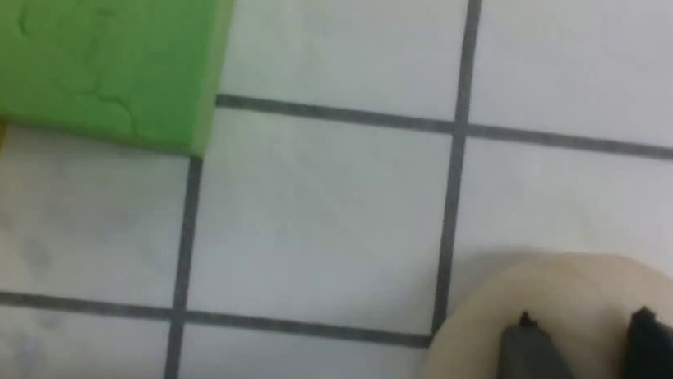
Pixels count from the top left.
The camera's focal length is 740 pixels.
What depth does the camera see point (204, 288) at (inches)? Looks like 5.4in.
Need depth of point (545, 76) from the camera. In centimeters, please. Estimated at 14.6cm.
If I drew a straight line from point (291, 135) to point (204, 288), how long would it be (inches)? Close to 1.3in.
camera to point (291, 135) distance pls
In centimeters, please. Depth: 14.0cm.
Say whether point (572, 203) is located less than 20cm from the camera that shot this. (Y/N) Y
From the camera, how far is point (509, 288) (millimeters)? The camera is 121mm from point (509, 288).
